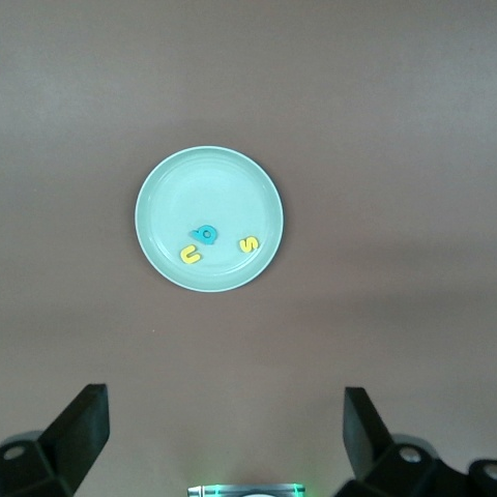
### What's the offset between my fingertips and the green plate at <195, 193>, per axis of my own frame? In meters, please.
0.069 meters to the left / 0.092 meters up / 0.400 meters forward.

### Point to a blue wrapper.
I can't answer that: there isn't a blue wrapper in the photo.

